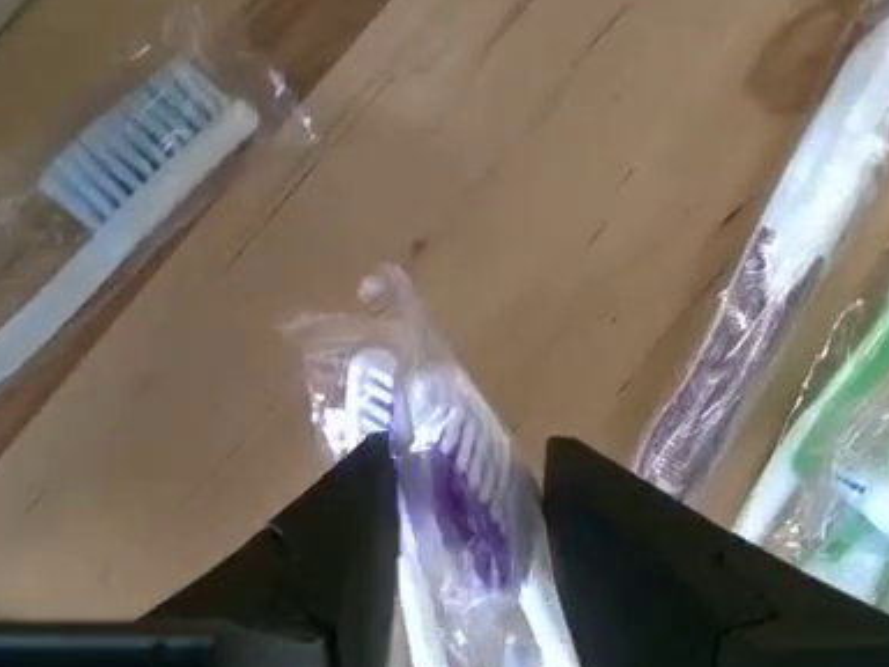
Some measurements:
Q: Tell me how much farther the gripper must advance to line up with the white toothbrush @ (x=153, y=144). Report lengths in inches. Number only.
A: 0.7
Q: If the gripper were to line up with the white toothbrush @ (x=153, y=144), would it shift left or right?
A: left
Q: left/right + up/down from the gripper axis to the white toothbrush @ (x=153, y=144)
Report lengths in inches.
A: 1.8 to the left and 1.8 up
